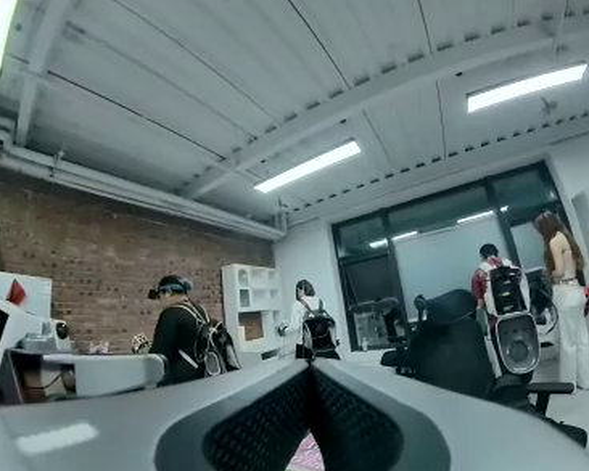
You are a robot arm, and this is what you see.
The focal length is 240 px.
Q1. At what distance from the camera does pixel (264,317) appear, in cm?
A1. Around 356.9 cm.

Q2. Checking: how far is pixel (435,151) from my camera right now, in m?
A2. 2.792 m from the camera.

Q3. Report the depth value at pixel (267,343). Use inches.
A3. I'd say 131.0 in.

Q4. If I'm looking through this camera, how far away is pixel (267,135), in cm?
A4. Its depth is about 225.9 cm.

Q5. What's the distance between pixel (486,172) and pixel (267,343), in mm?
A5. That's roughly 3994 mm.

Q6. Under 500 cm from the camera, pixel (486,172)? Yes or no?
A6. yes

